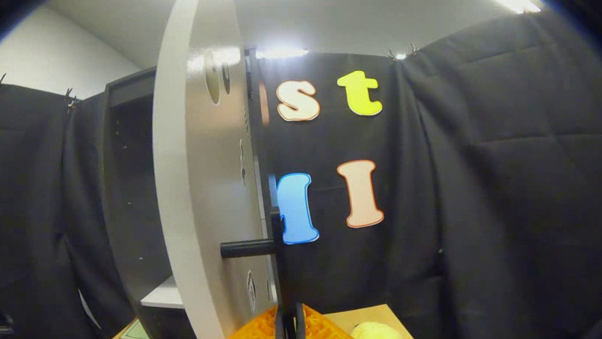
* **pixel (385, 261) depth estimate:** 988 mm.
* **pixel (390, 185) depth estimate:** 1049 mm.
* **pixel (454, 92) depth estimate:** 893 mm.
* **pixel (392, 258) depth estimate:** 975 mm.
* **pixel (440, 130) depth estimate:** 983 mm.
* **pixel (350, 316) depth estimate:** 795 mm.
